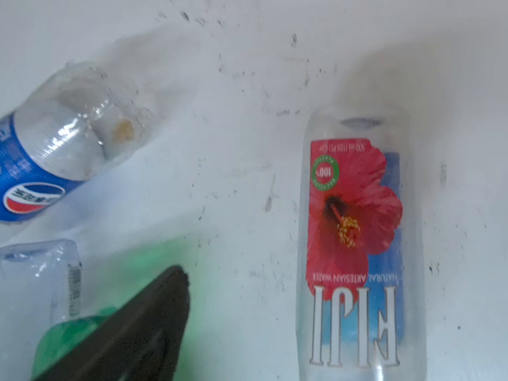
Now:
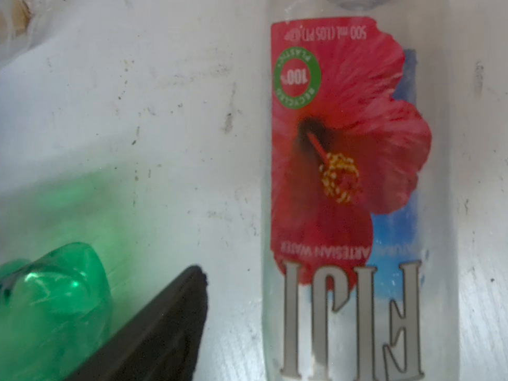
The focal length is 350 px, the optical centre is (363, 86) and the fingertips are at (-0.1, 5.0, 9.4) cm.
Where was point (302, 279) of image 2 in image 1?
[325, 296]
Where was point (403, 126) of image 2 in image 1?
[385, 201]
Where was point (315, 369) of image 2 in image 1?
[332, 357]
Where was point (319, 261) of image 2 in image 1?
[336, 284]
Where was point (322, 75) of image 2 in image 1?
[339, 171]
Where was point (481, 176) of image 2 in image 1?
[447, 245]
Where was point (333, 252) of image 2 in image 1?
[344, 278]
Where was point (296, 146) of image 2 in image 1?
[323, 214]
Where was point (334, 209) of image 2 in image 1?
[345, 252]
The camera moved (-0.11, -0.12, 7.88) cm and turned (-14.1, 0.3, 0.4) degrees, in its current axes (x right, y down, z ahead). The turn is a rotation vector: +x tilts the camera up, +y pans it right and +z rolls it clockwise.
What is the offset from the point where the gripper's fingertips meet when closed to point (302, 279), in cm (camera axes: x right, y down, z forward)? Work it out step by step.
In image 1: (325, 296)
Lens distortion: small
With the camera's turn undone = (325, 296) rotated by (14.1, -0.3, -0.4) degrees = (328, 192)
Shift in y = 192 − 279 = -87 px
Pixels from centre = 192 − 86 = 106 px
Depth = (focal length × move down − pixels from centre × move ahead) / shift = (350 × (-0.12) − 106 × 7.88) / (-87) = (-42 − 835.28) / (-87) = -877.28 / (-87) = 10.1 cm
Right of the camera ≈ -1.8 cm
Down from the camera ≈ 5.2 cm
Offset = (right, down, depth) − fingertips = (-1.8, 5.2, 10.1) − (-0.1, 5.0, 9.4) = (-1.7, 0.2, 0.7) cm
Between the fingers? maybe
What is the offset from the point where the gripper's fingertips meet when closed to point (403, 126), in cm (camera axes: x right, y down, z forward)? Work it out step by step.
In image 1: (385, 201)
Lens distortion: small
With the camera's turn undone = (385, 201) rotated by (14.1, -0.3, -0.4) degrees = (383, 111)
Shift in x = 383 − 403 = -20 px
Pixels from centre = 383 − 363 = 20 px
Depth = (focal length × move right − pixels from centre × move ahead) / shift = (350 × (-0.11) − 20 × 7.88) / (-20) = (-38.5 − 157.6) / (-20) = -196.1 / (-20) = 9.8 cm
Right of the camera = (x − centre x) × depth / focal length = (403 − 363) × 9.8 / 350 = 1.1 cm
Down from the camera = (y − centre y) × depth / focal length = (126 − 86) × 9.8 / 350 = 1.1 cm
Offset = (right, down, depth) − fingertips = (1.1, 1.1, 9.8) − (-0.1, 5.0, 9.4) = (1.2, -3.9, 0.4) cm
Between the fingers? no
